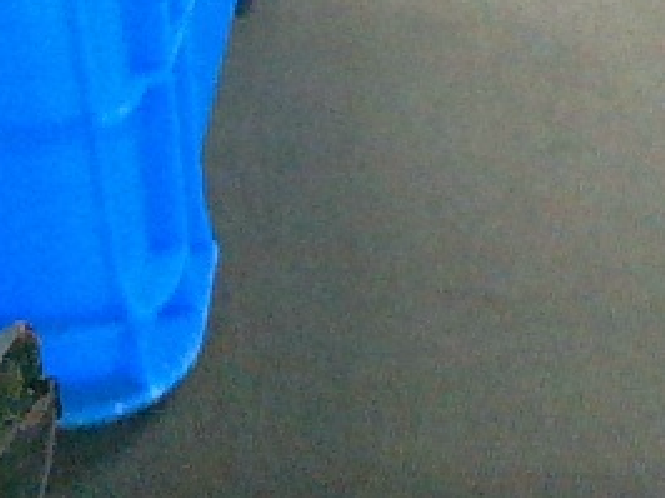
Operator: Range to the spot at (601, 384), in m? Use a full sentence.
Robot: Looking through the camera, the spot at (601, 384) is about 0.286 m away.
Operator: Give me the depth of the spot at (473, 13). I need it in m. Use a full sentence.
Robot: The spot at (473, 13) sits 0.478 m from the camera.
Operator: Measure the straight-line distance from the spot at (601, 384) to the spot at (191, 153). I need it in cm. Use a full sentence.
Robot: As the crow flies, the spot at (601, 384) to the spot at (191, 153) is 13.5 cm.
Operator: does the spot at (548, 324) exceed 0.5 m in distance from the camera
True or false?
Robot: False.
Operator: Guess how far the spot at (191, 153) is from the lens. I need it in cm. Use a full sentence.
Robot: The distance from the camera to the spot at (191, 153) is 29.5 cm.
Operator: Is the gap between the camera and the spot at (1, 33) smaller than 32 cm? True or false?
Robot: True.
